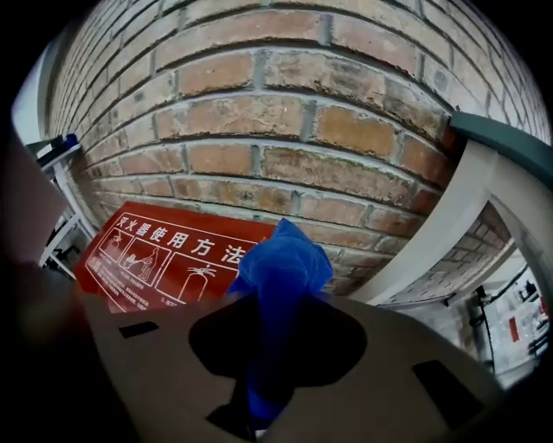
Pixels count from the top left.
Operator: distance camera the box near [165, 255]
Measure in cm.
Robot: 12.5
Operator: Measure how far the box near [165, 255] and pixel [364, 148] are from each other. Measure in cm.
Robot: 27.6
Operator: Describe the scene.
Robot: A fisheye wrist view shows a brick wall with a red box or panel bearing white Chinese text and diagrams in front of it. A crumpled blue item is at the gripper in the lower center. A white frame with a dark green top edge stands on the right, with part of a room visible beyond it.
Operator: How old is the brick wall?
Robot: I can't tell the wall's age from the photo.
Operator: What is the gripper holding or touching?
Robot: It appears to be holding a crumpled blue item that looks like cloth or thin plastic.
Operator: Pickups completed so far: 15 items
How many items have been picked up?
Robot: 15 items
